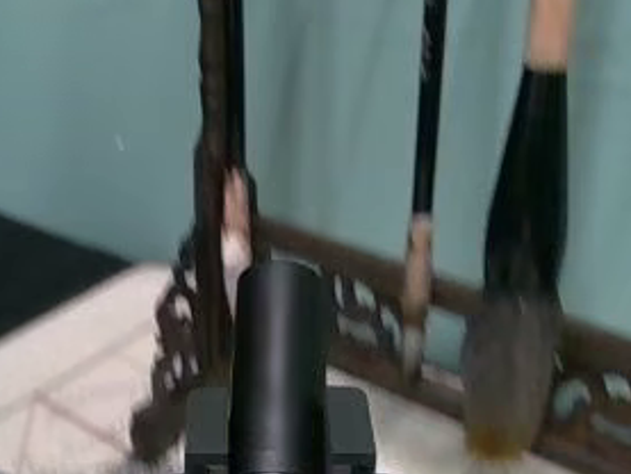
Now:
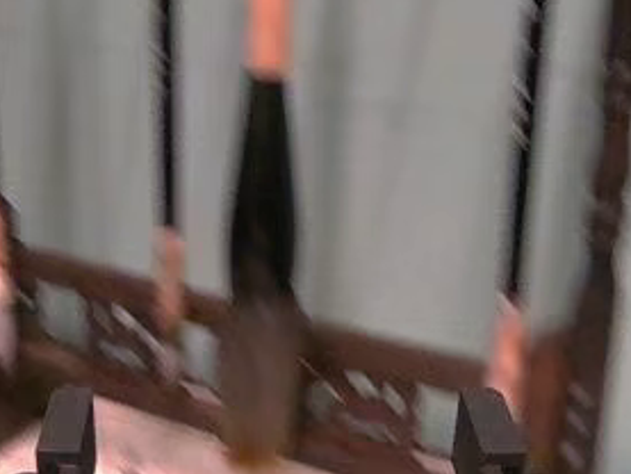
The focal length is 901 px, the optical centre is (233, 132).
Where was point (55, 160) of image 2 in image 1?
[284, 129]
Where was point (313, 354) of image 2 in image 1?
[568, 353]
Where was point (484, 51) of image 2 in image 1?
out of view
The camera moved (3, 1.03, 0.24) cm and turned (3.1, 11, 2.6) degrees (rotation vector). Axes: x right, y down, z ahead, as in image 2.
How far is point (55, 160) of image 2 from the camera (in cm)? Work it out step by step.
In image 1: (284, 129)
Lens distortion: small
Without the rotation = (284, 129) rotated by (-3.1, -11, -2.6) degrees = (111, 180)
Shift in x = 111 − 55 = 56 px
Pixels from centre = 111 − 233 = -122 px
Depth = (focal length × move right − pixels from centre × move ahead) / shift = (901 × 3 − (-122) × 0.24) / 56 = (2703 − (-29.28)) / 56 = 2732.28 / 56 = 48.8 cm
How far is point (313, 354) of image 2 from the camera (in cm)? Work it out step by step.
In image 1: (568, 353)
Lens distortion: small
Without the rotation = (568, 353) rotated by (-3.1, -11, -2.6) degrees = (396, 382)
Shift in x = 396 − 313 = 83 px
Pixels from centre = 396 − 233 = 163 px
Depth = (focal length × move right − pixels from centre × move ahead) / shift = (901 × 3 − 163 × 0.24) / 83 = (2703 − 39.12) / 83 = 2663.88 / 83 = 32.1 cm
